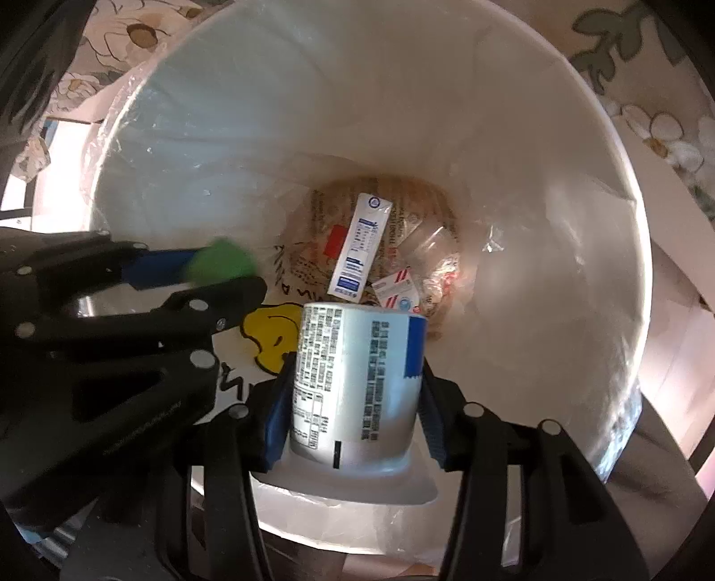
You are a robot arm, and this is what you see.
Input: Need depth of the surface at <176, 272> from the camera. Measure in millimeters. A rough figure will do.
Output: 113 mm
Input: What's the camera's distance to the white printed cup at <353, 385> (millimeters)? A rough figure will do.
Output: 77 mm
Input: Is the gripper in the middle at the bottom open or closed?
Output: Closed around an object
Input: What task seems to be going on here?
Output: The gripper seems to be throwing something away in a lined bin.
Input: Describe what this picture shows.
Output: Seen from above, a black gripper holds a white printed cup over a white bin with a clear plastic liner and some wrappers at the bottom, with flowered fabric around it.
